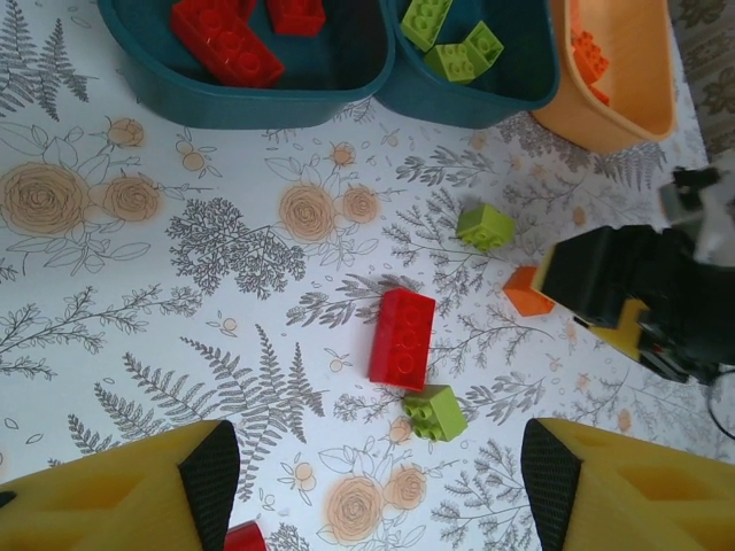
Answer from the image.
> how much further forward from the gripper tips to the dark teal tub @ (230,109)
Roughly 18.9 centimeters
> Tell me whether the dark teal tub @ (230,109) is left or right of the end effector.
Left
